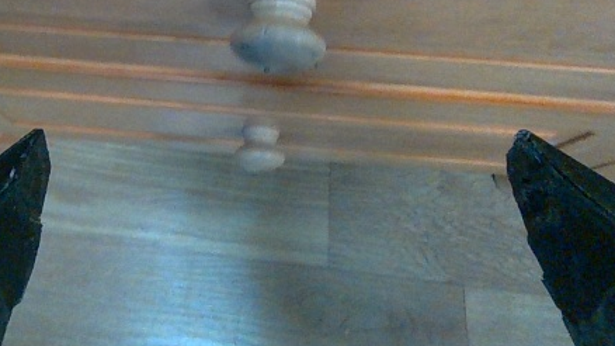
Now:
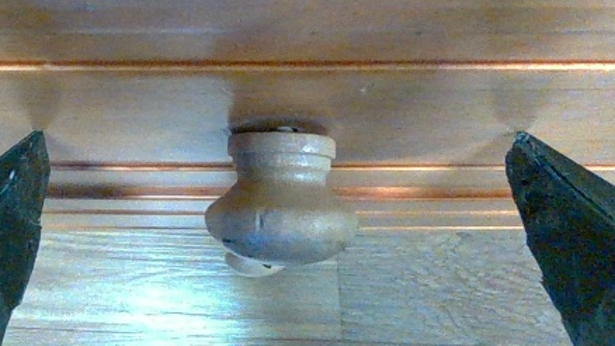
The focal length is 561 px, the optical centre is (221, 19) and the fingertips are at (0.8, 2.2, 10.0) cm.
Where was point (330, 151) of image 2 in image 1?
[312, 2]
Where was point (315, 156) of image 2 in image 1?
[300, 4]
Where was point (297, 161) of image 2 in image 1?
[288, 6]
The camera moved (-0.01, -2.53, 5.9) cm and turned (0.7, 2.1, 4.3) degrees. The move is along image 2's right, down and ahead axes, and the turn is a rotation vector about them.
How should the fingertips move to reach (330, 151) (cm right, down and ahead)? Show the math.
Same point in image 1: (312, 2)
Lens distortion: small
Without the rotation = (312, 2) rotated by (-0.7, -2.1, -4.3) degrees = (290, 3)
Parallax in y = 3 - 151 = -148 px
Pixels from centre = 3 - 19 = -16 px
Depth = (focal length × move down - pixels from centre × move ahead) / parallax = (561 × (-2.53) - (-16) × 5.9) / (-148) = (-1419.33 - (-94.4)) / (-148) = -1324.93 / (-148) = 9.0 cm
Right of the camera = (x - centre x) × depth / focal length = (330 - 221) × 9.0 / 561 = 1.7 cm
Down from the camera = (y - centre y) × depth / focal length = (151 - 19) × 9.0 / 561 = 2.1 cm
From the fingertips = (right, down, depth) - fingertips = (1.7, 2.1, 9.0) - (0.8, 2.2, 10.0) = (0.9, -0.1, -1.0) cm
Between the fingers? yes
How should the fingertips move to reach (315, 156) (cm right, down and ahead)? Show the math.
Same point in image 1: (300, 4)
Lens distortion: small
Without the rotation = (300, 4) rotated by (-0.7, -2.1, -4.3) degrees = (278, 6)
Parallax in y = 6 - 156 = -150 px
Pixels from centre = 6 - 19 = -13 px
Depth = (focal length × move down - pixels from centre × move ahead) / parallax = (561 × (-2.53) - (-13) × 5.9) / (-150) = (-1419.33 - (-76.7)) / (-150) = -1342.63 / (-150) = 9.0 cm
Right of the camera = (x - centre x) × depth / focal length = (315 - 221) × 9.0 / 561 = 1.5 cm
Down from the camera = (y - centre y) × depth / focal length = (156 - 19) × 9.0 / 561 = 2.2 cm
From the fingertips = (right, down, depth) - fingertips = (1.5, 2.2, 9.0) - (0.8, 2.2, 10.0) = (0.7, 0.0, -1.0) cm
Between the fingers? yes
